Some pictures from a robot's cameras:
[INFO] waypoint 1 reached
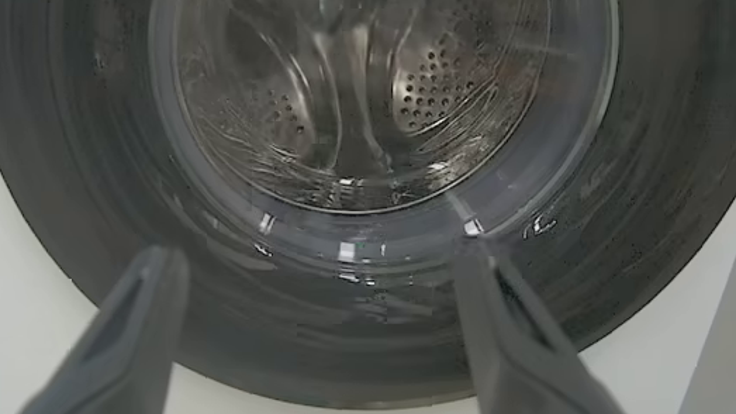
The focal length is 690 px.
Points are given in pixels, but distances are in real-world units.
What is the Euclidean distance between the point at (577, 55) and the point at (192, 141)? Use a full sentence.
The distance of the point at (577, 55) from the point at (192, 141) is about 24.9 centimetres.
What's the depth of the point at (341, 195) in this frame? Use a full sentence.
Seen from the camera, the point at (341, 195) lies at a depth of 49.3 centimetres.
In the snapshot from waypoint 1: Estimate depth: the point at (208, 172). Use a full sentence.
The z-distance from the camera to the point at (208, 172) is 44.8 centimetres.
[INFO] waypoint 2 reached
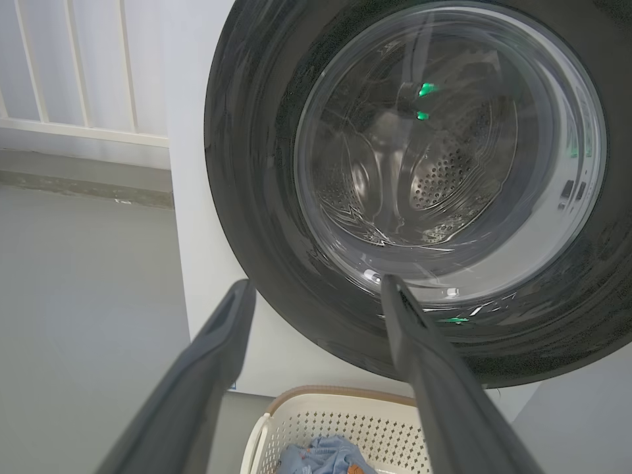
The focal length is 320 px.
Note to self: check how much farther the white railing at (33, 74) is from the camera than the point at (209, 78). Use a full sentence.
The depth of the white railing at (33, 74) exceeds that of the point at (209, 78) by 72.8 centimetres.
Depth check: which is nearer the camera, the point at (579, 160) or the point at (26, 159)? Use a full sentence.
In the depth comparison of the point at (579, 160) and the point at (26, 159), the closer one is the point at (579, 160).
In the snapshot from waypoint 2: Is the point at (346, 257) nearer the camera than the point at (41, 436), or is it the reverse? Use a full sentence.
In the depth comparison of the point at (346, 257) and the point at (41, 436), the closer one is the point at (346, 257).
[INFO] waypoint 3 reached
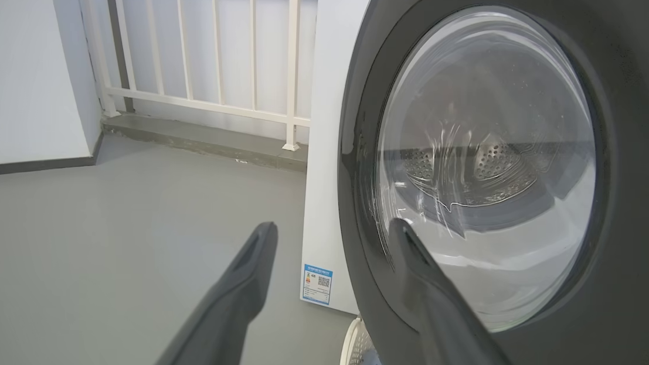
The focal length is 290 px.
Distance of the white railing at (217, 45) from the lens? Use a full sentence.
The scene depth at the white railing at (217, 45) is 122.2 centimetres.
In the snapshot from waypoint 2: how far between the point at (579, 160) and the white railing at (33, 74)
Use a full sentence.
The point at (579, 160) and the white railing at (33, 74) sit about 145.7 centimetres from each other.
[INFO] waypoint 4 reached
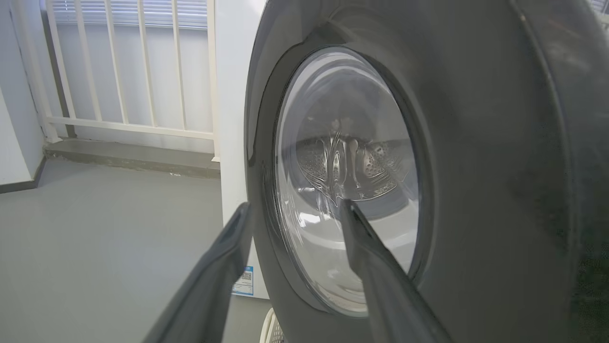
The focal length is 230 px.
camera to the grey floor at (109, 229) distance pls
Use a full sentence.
Along the camera's viewing axis, the grey floor at (109, 229) is 83.2 centimetres out.
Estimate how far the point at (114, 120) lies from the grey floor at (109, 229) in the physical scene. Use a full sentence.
The straight-line distance between the grey floor at (109, 229) and the point at (114, 120) is 70.6 centimetres.
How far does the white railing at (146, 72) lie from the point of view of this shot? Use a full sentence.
The picture puts the white railing at (146, 72) at a depth of 111.9 centimetres.
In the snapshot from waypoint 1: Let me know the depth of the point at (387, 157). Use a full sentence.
The point at (387, 157) lies at roughly 49.1 centimetres from the camera.
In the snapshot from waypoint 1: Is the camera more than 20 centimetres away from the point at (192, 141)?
yes
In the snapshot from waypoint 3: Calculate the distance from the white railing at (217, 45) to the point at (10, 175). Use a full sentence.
The 3D distance between the white railing at (217, 45) and the point at (10, 175) comes to 92.0 centimetres.
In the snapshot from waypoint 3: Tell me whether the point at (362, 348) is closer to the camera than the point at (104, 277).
yes
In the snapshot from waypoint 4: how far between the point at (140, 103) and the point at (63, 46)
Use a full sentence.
Taking depth into account, the point at (140, 103) and the point at (63, 46) are 43.5 centimetres apart.
